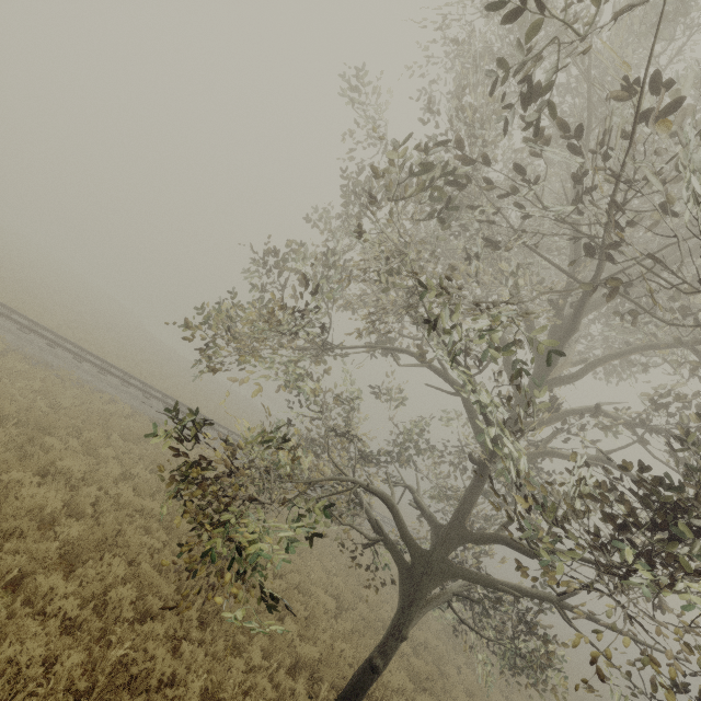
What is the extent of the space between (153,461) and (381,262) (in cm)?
1085

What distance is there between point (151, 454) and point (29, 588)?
6.88 metres

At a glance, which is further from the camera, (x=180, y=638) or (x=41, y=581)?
(x=180, y=638)

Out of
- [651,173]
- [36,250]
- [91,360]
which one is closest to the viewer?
[651,173]

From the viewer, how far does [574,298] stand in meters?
9.07

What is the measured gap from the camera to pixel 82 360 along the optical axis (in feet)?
51.5

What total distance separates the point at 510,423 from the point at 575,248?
13.5 feet

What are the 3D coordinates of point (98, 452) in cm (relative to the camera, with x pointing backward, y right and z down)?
(-1011, -728, 295)

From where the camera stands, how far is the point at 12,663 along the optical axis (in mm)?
4336

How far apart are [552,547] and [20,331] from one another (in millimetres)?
18977

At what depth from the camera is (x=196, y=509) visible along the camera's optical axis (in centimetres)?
642

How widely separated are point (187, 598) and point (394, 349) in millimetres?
7323

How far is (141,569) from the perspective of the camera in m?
7.36

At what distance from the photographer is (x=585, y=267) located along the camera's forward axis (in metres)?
7.52

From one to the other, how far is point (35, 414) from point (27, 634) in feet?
22.2

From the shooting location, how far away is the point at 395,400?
39.2 feet

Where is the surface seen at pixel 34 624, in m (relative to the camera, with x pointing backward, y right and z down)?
(-4.96, -4.48, 3.89)

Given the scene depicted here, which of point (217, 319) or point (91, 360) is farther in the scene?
point (91, 360)

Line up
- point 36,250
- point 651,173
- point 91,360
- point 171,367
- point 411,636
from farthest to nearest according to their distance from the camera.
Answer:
point 36,250 → point 171,367 → point 91,360 → point 411,636 → point 651,173

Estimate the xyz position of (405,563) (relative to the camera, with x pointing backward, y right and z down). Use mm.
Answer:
(-7875, 1243, 4787)

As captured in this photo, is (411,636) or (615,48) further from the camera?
(411,636)

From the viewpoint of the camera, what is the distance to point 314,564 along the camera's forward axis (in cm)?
1288
